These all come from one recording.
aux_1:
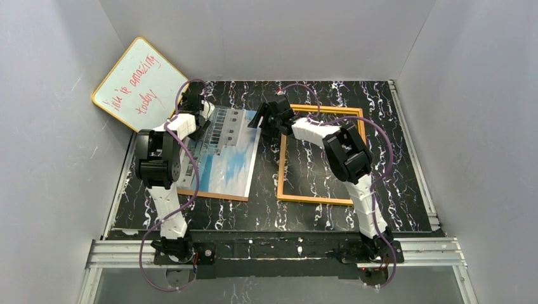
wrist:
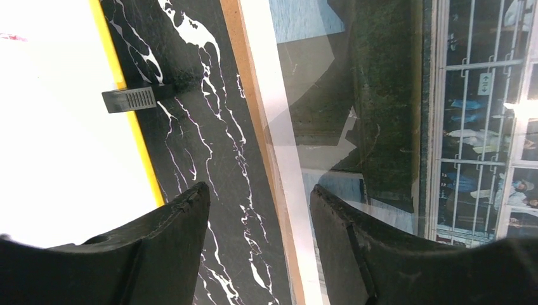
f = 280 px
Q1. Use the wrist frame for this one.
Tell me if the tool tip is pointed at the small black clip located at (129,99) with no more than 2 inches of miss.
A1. No

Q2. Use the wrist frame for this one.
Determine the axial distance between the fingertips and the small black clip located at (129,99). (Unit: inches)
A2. 1.8 inches

